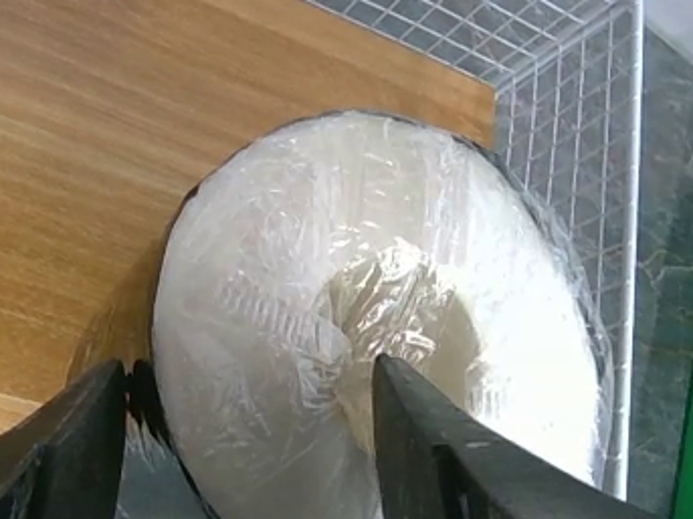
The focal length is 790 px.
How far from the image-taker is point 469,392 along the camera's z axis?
15.4cm

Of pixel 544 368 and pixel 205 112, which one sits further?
pixel 205 112

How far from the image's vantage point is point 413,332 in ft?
0.502

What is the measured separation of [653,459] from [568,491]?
28.3cm

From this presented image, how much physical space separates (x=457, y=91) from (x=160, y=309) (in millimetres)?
228

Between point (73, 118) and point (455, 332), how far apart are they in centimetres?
15.0

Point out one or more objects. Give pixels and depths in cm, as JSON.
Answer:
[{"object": "dark-wrapped roll", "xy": [449, 259], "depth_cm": 16.0}]

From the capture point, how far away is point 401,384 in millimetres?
129

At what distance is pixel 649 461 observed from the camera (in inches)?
13.52

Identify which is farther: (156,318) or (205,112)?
(205,112)

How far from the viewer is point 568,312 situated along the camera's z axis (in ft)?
0.557

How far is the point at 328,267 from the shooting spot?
148 mm

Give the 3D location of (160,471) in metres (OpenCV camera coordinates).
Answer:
(-0.034, 0.039, 0.141)

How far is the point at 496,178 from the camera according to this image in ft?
0.564

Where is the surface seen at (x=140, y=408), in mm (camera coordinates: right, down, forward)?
(-38, 27, 141)

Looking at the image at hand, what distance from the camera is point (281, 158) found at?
0.499ft

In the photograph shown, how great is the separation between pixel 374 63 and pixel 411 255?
0.175m

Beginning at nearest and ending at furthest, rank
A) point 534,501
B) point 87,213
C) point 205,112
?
1. point 534,501
2. point 87,213
3. point 205,112
